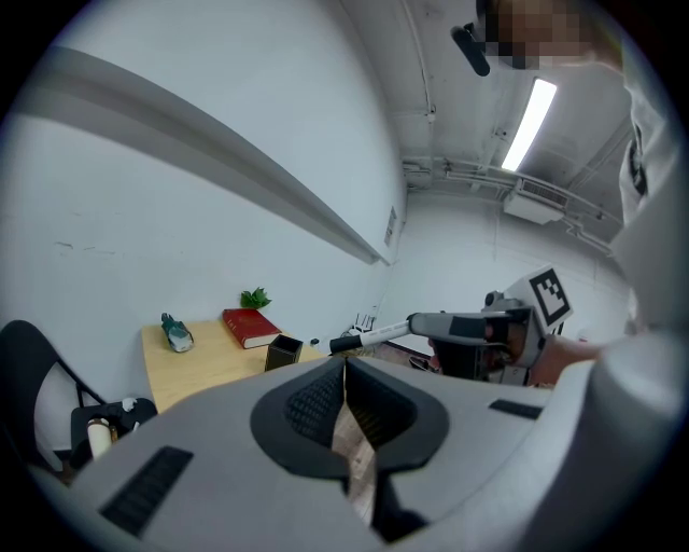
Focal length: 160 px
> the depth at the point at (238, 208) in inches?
The depth is 25.4 inches.
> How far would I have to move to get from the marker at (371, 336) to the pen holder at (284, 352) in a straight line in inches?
They're about 14.2 inches apart.
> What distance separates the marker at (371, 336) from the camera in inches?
Approximately 7.4 inches.
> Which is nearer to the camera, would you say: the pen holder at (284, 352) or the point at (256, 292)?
It looks like the pen holder at (284, 352) is nearer.
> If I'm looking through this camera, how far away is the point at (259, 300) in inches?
Estimated at 32.9 inches.
